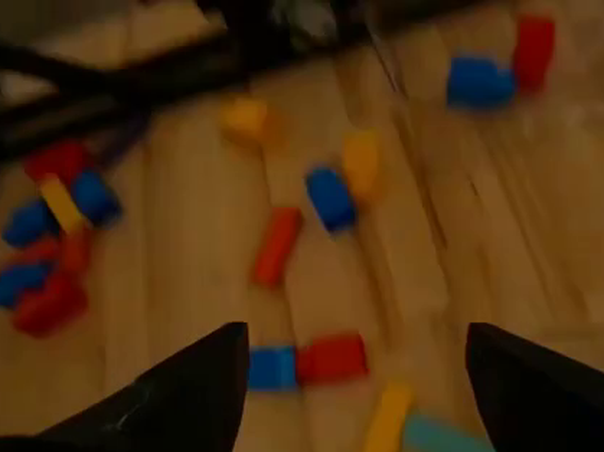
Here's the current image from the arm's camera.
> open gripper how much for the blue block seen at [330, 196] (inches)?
1.2 in
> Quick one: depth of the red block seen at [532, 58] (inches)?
15.9 in
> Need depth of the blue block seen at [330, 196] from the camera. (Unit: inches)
15.9 in
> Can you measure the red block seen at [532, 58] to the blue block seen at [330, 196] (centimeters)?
21.3 cm
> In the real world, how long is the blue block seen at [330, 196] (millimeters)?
58 mm
